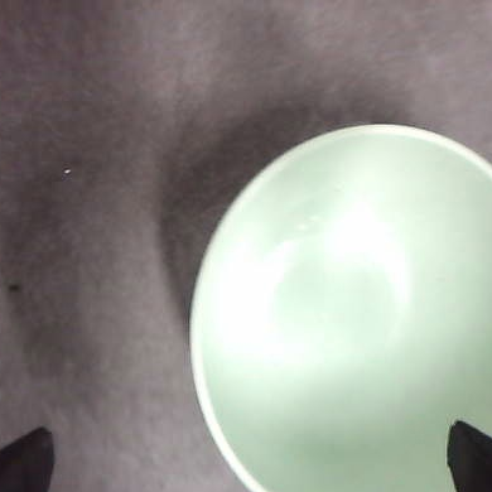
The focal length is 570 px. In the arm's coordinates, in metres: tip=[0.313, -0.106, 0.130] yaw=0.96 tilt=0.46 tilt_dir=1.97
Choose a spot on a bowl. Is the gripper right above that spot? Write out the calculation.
Bowl: at (376, 328)
Where the gripper would land: (211, 403)
Offset right in the image ≈ 0.079 m
Offset up in the image ≈ 0.021 m
Image right, in the arm's axes = (cos(yaw), sin(yaw)) = (cos(0.96), sin(0.96)) = (0.574, 0.819)
Image up, in the arm's axes = (-sin(yaw), cos(yaw)) = (-0.819, 0.574)
Move = offset right * image right + offset up * image up = 0.079 * (0.574, 0.819) + 0.021 * (-0.819, 0.574) = (0.028, 0.077) m
Goal = tip + move = (0.313, -0.106) + (0.028, 0.077) = (0.341, -0.029) m
Distance to move = sqrt(0.028^2 + 0.077^2) = 0.082 m
Lined up (within 0.02 m)? 0.082 >= 0.02, so no
